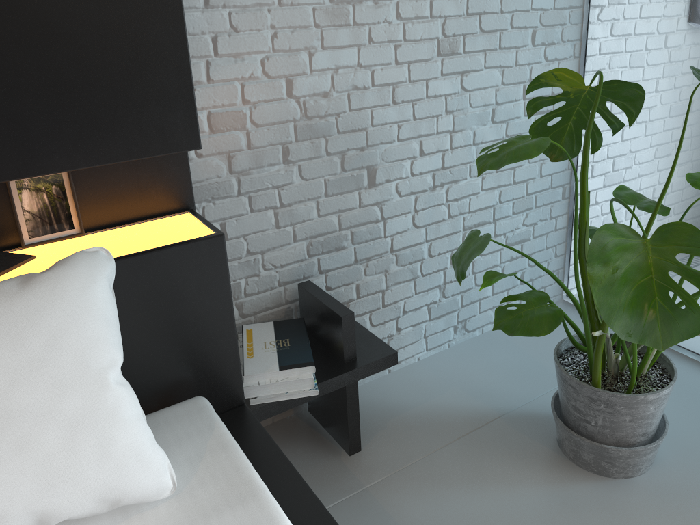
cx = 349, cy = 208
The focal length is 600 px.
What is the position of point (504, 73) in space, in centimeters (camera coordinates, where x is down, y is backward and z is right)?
(-46, -204, 52)

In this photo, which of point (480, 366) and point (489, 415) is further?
point (480, 366)

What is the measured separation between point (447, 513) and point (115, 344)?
3.17 ft

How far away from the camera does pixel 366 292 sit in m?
1.96

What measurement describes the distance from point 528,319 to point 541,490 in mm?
445

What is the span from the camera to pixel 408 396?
197cm

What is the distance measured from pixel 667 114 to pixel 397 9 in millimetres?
983

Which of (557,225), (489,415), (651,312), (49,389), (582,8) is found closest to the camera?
(49,389)

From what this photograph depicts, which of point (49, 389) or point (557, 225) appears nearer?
point (49, 389)

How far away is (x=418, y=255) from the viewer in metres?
2.04

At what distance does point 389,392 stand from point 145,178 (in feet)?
3.58

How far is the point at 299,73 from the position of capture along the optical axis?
163 centimetres

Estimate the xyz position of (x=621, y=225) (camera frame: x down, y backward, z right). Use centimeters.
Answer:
(3, -110, 49)

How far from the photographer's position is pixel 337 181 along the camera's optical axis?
1.79 m

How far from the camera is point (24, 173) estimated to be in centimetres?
117

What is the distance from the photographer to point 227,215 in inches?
63.9

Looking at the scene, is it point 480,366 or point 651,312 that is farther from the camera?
point 480,366

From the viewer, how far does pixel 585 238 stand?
1475mm

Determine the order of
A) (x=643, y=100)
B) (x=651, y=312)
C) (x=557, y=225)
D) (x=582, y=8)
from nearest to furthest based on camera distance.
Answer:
(x=651, y=312)
(x=643, y=100)
(x=582, y=8)
(x=557, y=225)

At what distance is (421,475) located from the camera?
1.65m

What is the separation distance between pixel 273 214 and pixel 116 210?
1.46 feet

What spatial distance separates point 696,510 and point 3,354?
1.59m

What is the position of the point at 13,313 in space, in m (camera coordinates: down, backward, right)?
(0.17, -0.96, -0.54)
